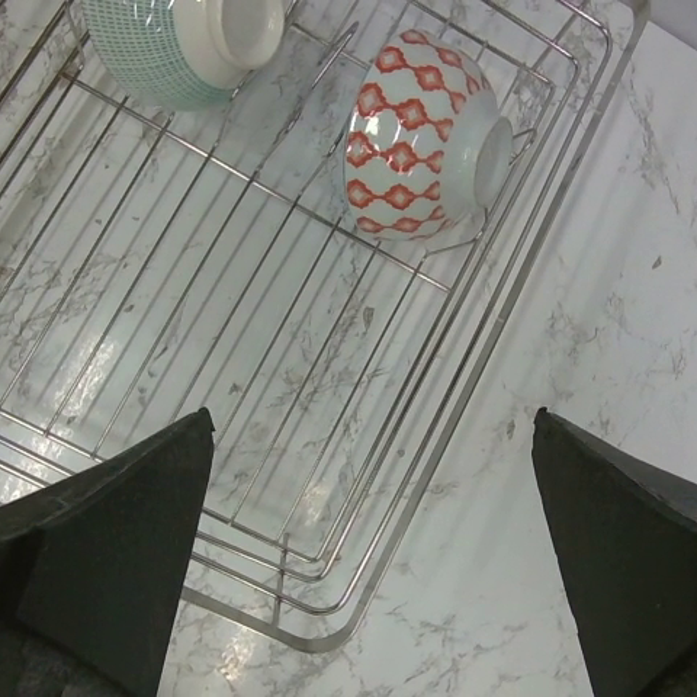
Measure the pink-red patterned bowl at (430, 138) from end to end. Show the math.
Actual size ≈ 10.1 cm
Edge pixels: (401, 239), (458, 50)
Apparent size = √((458 - 401)² + (239 - 50)²) = 197 px
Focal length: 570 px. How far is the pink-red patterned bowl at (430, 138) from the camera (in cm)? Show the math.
Distance from the camera = focal length · actual size / apparent size = 570 · 10.1 / 197 = 29.2 cm
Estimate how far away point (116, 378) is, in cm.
36.0
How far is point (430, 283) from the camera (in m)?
0.398
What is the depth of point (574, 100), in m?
0.431
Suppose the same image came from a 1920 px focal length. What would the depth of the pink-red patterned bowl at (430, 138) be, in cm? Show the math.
Distance from the camera = focal length · actual size / apparent size = 1920 · 10.1 / 197 = 98.4 cm
